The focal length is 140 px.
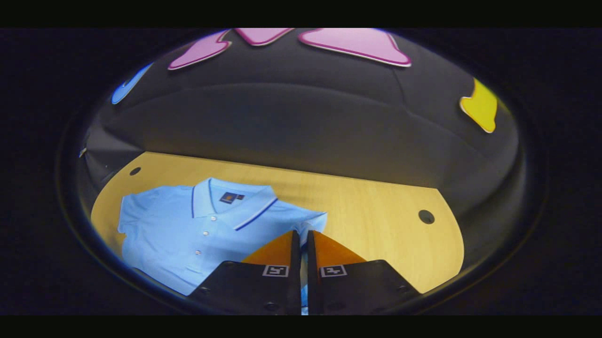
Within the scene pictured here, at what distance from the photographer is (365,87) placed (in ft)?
0.485

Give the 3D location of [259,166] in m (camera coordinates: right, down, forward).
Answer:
(-0.107, -0.041, 0.358)

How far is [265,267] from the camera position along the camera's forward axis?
6.7 centimetres

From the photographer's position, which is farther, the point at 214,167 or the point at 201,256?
the point at 214,167

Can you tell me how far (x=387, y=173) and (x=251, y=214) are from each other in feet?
1.104

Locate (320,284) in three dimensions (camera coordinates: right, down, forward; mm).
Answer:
(10, 61, 52)

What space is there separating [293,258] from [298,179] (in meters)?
0.259

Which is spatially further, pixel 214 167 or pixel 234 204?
pixel 214 167

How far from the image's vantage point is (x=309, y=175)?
353 mm

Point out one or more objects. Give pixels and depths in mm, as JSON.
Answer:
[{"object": "shirt", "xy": [188, 230], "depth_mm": 174}, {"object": "table", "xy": [376, 206], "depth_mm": 285}]

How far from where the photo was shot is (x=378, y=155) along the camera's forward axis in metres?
0.273

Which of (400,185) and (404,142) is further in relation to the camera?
(400,185)

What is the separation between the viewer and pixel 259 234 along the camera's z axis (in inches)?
7.96

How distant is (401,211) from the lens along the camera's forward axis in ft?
0.896

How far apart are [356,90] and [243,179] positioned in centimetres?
31.0

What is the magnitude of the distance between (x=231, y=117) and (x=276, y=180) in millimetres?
191

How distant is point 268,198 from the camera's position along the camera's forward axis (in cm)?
25.9

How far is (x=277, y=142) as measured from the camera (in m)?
0.282
